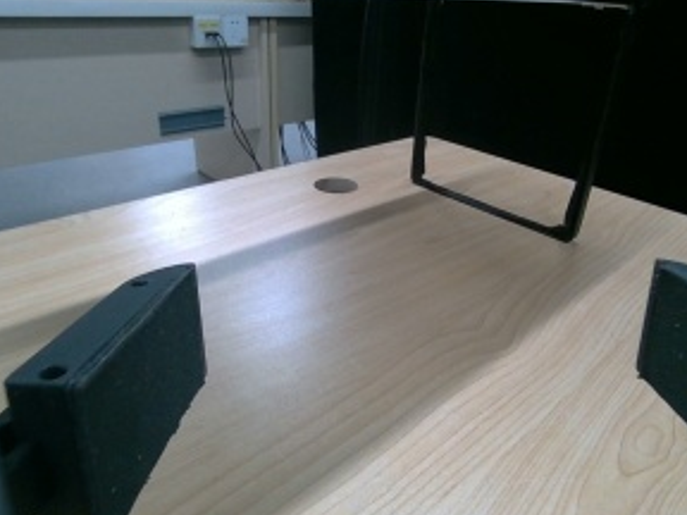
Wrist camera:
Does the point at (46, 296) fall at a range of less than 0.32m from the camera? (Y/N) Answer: N
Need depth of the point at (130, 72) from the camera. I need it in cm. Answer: Around 169.2cm
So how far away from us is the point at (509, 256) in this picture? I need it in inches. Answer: Around 22.2in
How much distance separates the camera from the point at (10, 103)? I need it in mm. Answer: Around 1523mm
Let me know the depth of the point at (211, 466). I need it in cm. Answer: Around 30.5cm
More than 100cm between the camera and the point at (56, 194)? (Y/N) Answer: Y
